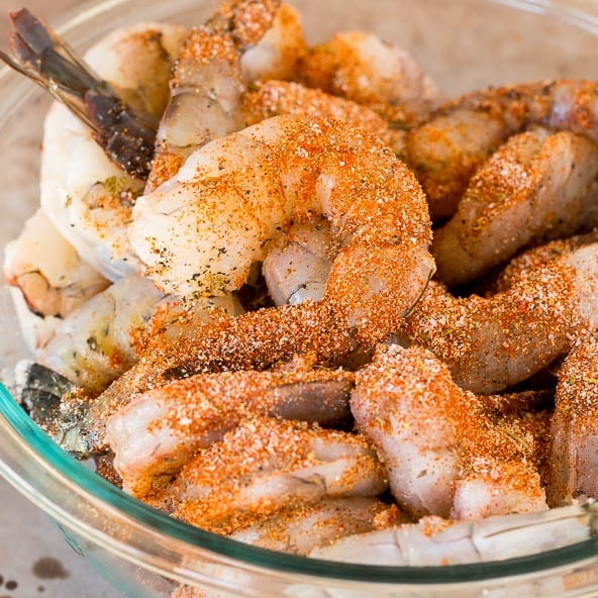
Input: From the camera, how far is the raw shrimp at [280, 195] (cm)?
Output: 39.3cm
